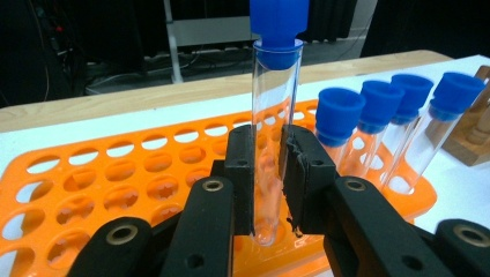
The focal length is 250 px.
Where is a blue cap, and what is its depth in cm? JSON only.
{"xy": [341, 102], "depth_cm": 9.2}
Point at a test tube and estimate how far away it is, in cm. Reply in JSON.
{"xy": [460, 87], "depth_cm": 10.8}
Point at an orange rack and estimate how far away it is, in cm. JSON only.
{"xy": [75, 185], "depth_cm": 15.2}
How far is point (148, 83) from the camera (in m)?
1.693
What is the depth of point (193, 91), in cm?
37.2
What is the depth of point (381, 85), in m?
0.103
